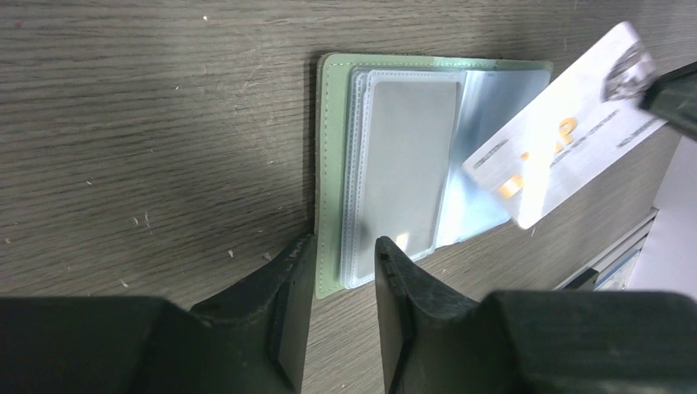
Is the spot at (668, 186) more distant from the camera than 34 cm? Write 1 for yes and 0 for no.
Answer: 1
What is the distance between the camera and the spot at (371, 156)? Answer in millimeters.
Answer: It's roughly 146 mm from the lens.
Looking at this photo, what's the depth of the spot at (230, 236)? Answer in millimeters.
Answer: Its depth is about 129 mm.
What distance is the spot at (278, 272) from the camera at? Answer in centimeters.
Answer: Around 9.8 cm.
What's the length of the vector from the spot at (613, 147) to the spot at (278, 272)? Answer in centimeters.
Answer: Close to 16.4 cm.
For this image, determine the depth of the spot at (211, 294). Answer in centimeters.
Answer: Somewhere near 13.3 cm.
